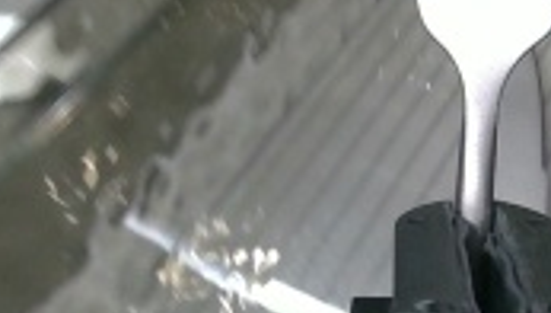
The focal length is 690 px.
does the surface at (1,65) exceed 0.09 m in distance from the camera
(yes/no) Yes
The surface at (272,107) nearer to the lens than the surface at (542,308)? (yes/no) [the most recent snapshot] No
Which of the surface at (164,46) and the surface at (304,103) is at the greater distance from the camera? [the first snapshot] The surface at (304,103)
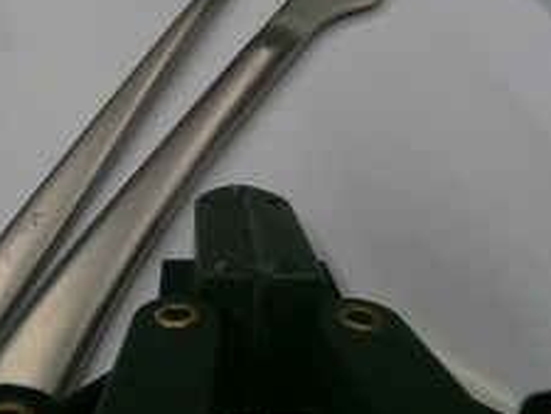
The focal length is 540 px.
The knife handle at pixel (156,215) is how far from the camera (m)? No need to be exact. 0.11 m
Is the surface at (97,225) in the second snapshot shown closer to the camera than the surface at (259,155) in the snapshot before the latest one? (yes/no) Yes
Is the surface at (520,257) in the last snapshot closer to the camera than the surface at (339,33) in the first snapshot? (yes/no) Yes
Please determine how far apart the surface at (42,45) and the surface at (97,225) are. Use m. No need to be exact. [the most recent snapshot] 0.06 m
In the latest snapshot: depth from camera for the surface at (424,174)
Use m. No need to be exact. 0.13 m
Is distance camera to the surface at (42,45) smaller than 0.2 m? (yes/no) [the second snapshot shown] Yes
